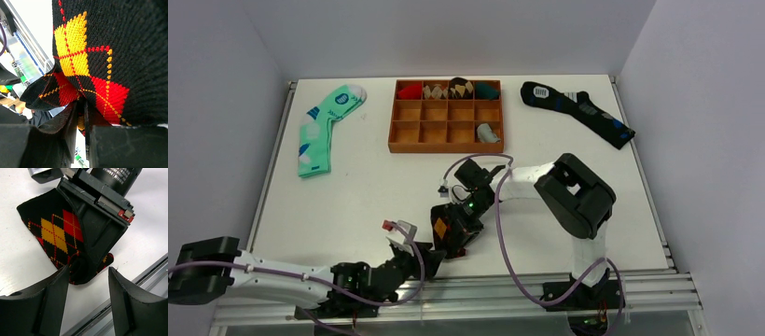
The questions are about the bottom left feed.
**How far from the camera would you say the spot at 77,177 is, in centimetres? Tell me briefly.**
The spot at 77,177 appears at a camera distance of 15.6 cm.

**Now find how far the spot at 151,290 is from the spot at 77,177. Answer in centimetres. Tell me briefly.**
As the crow flies, the spot at 77,177 to the spot at 151,290 is 22.7 cm.

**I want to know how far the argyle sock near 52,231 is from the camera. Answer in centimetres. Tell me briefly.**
Seen from the camera, the argyle sock near 52,231 lies at a depth of 20.5 cm.

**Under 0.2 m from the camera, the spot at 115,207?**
Yes.

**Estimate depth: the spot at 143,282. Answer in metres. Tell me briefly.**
The camera sees the spot at 143,282 at a depth of 0.251 m.

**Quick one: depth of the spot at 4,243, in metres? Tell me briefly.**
The z-distance from the camera to the spot at 4,243 is 0.196 m.

